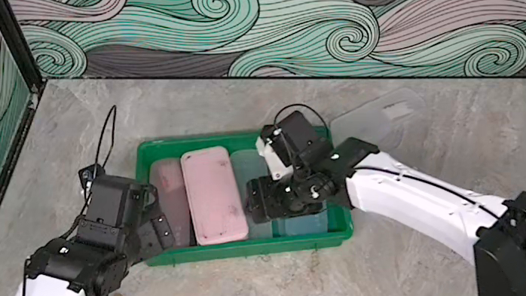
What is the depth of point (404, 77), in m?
1.27
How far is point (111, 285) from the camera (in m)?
0.59
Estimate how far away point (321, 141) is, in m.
0.74
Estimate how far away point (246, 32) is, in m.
1.19
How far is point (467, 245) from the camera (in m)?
0.54
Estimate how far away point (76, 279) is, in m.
0.55
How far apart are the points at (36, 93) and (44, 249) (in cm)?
76.8
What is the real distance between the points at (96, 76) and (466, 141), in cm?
83.0
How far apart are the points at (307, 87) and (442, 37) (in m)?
0.32
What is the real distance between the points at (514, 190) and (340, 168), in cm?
55.4
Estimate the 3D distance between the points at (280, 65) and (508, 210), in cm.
78.4
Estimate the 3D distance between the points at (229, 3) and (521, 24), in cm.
62.6
